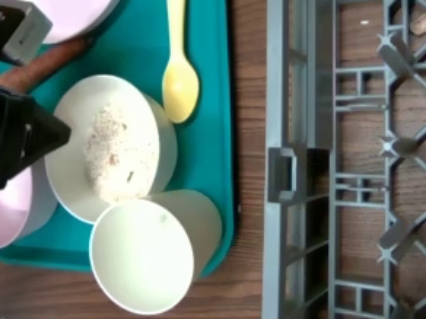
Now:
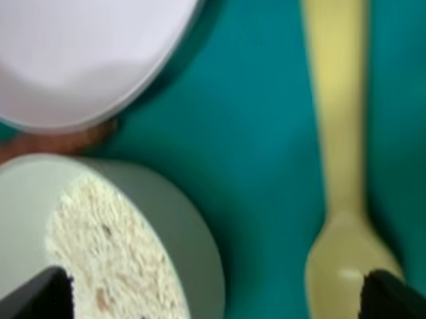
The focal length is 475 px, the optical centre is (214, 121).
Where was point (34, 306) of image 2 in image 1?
on the gripper
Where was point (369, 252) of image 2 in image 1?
[186, 68]
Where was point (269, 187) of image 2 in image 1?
[153, 57]
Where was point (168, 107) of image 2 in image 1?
[114, 30]
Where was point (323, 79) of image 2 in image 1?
[170, 3]
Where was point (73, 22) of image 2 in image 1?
out of view
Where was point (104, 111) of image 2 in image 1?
[84, 29]
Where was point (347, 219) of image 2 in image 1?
[178, 56]
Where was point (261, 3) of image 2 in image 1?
out of view
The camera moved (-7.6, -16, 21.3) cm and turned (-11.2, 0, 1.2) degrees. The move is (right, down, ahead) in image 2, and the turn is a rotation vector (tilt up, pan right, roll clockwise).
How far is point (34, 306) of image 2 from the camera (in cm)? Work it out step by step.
Same point in image 1: it moves with the camera, so can't triangulate
Estimated depth ≈ 7.6 cm
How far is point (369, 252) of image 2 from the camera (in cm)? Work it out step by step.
Same point in image 1: (186, 68)
Lens distortion: small
With the camera's turn undone = (186, 68) rotated by (11.2, 0, -1.2) degrees = (183, -29)
Shift in y = -29 − 252 = -281 px
Pixels from centre = -29 − 121 = -150 px
Depth = (focal length × move down − pixels from centre × move ahead) / shift = (475 × (-16) − (-150) × 21.3) / (-281) = (-7600 − (-3195)) / (-281) = -4405 / (-281) = 15.7 cm
